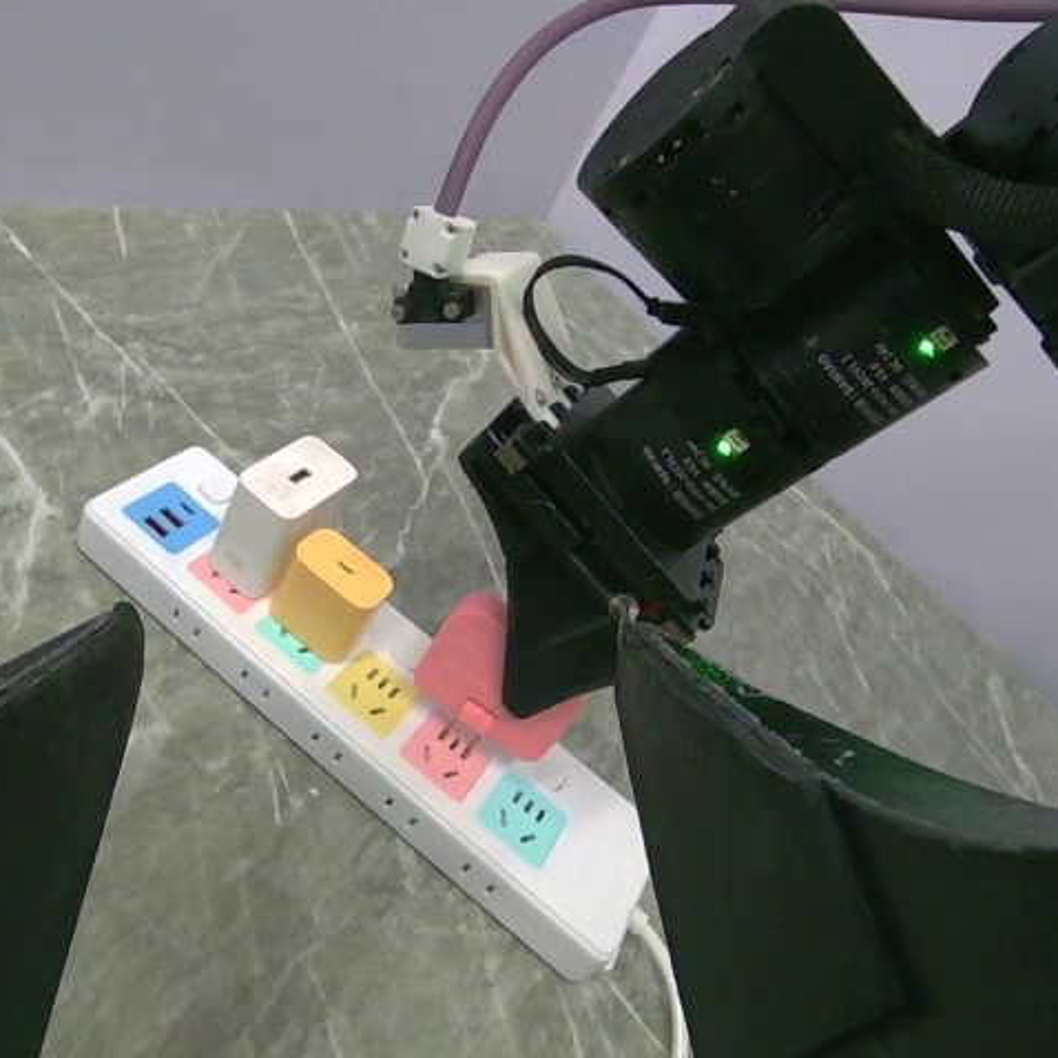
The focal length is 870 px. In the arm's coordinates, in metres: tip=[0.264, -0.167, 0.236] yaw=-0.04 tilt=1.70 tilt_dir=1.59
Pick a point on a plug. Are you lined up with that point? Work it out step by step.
Plug: at (333, 592)
Where the gripper would land if lowered vertically: (144, 1037)
Error right in the picture ≈ 0.029 m
Error up in the picture ≈ 0.154 m
Picture right, in the arm's axes = (cos(yaw), sin(yaw)) = (cos(-0.04), sin(-0.04)) = (0.999, -0.040)
Picture up, in the arm's axes = (-sin(yaw), cos(yaw)) = (0.040, 0.999)
Move = error right × picture right + error up × picture up = 0.029 × (0.999, -0.040) + 0.154 × (0.040, 0.999) = (0.035, 0.153) m
Target = tip + move = (0.264, -0.167) + (0.035, 0.153) = (0.299, -0.014) m
Distance to move = √(0.035² + 0.153²) = 0.157 m
Lined up (within 0.02 m)? 0.157 ≥ 0.02, so no
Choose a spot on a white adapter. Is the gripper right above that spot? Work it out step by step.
White adapter: at (293, 492)
Where the gripper would land if lowered vertically: (144, 1037)
Error right in the picture ≈ 0.003 m
Error up in the picture ≈ 0.186 m
Picture right, in the arm's axes = (cos(yaw), sin(yaw)) = (cos(-0.04), sin(-0.04)) = (0.999, -0.040)
Picture up, in the arm's axes = (-sin(yaw), cos(yaw)) = (0.040, 0.999)
Move = error right × picture right + error up × picture up = 0.003 × (0.999, -0.040) + 0.186 × (0.040, 0.999) = (0.010, 0.186) m
Target = tip + move = (0.264, -0.167) + (0.010, 0.186) = (0.274, 0.019) m
Distance to move = √(0.010² + 0.186²) = 0.186 m
Lined up (within 0.02 m)? 0.186 ≥ 0.02, so no
